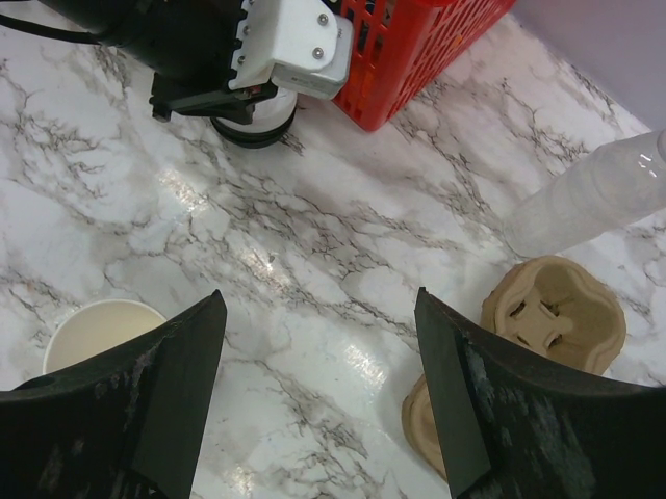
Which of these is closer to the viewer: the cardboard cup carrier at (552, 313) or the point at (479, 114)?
the cardboard cup carrier at (552, 313)
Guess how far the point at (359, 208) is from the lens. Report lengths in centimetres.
43cm
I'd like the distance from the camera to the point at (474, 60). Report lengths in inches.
19in
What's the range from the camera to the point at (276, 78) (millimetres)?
234mm
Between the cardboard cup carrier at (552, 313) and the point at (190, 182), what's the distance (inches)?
15in
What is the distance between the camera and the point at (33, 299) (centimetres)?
38cm
